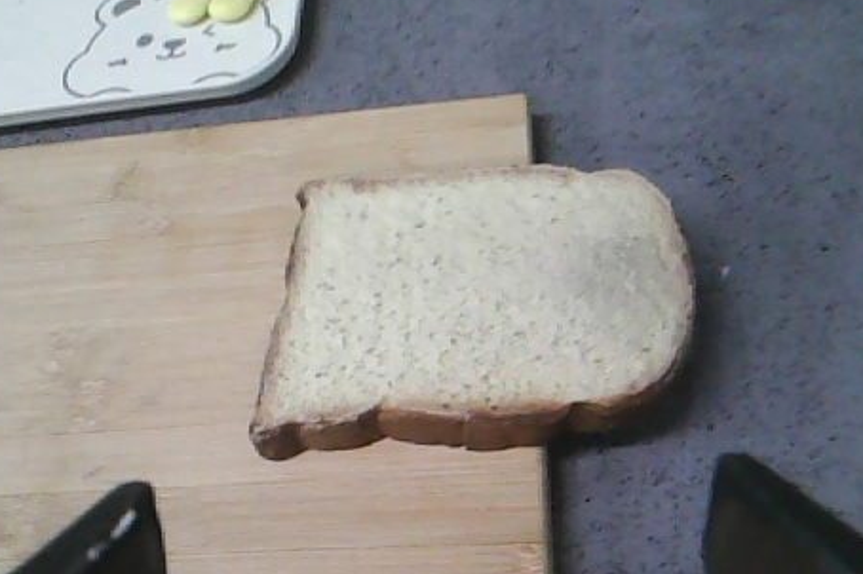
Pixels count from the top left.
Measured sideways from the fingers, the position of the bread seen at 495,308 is 1.9 cm to the right.
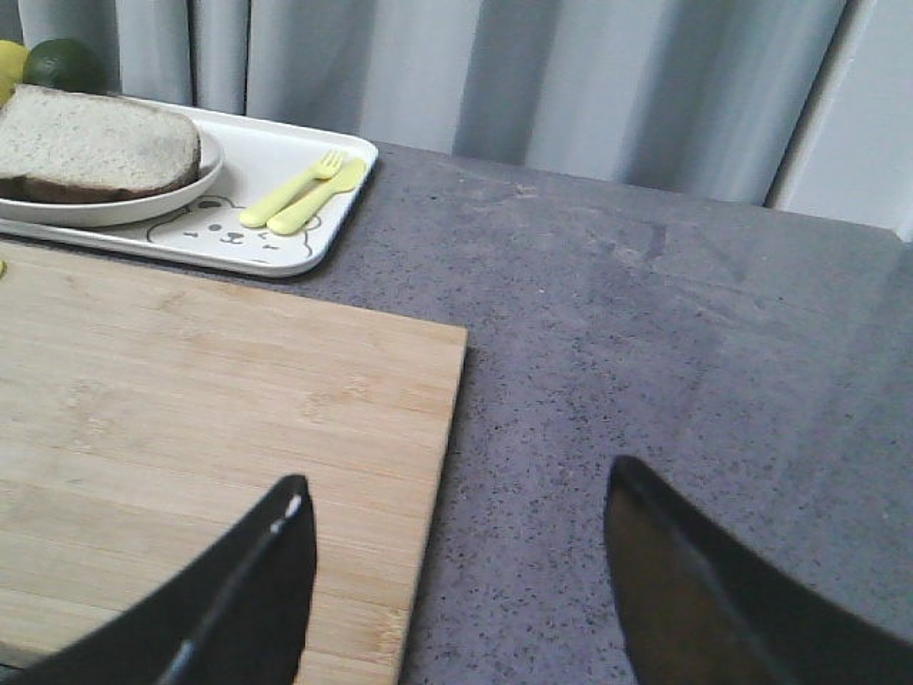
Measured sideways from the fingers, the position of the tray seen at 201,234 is 18.5 cm to the left.
